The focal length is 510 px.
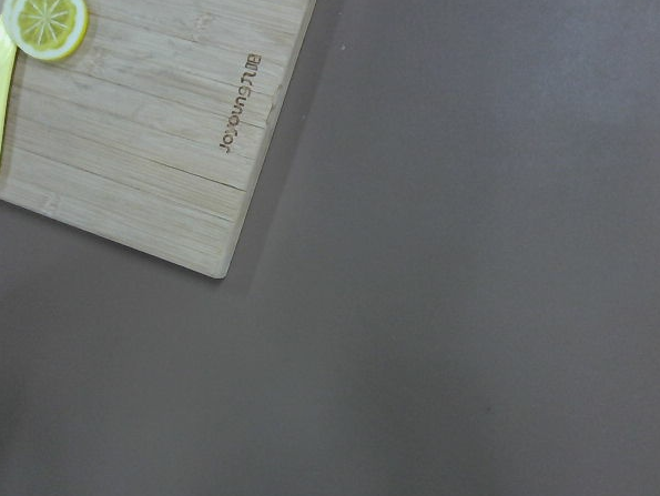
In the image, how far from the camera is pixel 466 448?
0.331 m

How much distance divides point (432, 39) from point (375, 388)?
23.9 cm

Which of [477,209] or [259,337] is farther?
[259,337]

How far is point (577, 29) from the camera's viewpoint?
12.86 inches

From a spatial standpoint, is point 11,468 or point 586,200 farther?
point 11,468

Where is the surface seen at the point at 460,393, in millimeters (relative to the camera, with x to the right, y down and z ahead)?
(85, 95, 333)

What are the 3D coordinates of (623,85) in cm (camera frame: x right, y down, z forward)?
(18.5, -10.2, 32.0)

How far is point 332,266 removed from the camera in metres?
0.354

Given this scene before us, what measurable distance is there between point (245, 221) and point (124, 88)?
0.435 feet

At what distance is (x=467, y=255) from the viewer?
0.336 metres

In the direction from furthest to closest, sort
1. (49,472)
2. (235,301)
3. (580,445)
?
(49,472) > (235,301) > (580,445)

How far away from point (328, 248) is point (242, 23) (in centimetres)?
16.8

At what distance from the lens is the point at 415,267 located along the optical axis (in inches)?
13.50

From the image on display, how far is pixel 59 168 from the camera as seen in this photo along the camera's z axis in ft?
1.260

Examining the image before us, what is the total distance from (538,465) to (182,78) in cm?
35.3

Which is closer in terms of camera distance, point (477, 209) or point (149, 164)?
point (477, 209)

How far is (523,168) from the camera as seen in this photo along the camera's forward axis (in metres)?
0.331

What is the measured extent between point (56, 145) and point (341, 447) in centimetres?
30.2

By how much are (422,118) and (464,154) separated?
1.49 inches

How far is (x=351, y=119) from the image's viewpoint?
355 mm

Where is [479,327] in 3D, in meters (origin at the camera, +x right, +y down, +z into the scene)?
(0.097, 0.052, 0.333)

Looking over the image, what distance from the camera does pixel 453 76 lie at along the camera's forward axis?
13.47 inches

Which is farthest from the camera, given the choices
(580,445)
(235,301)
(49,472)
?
(49,472)
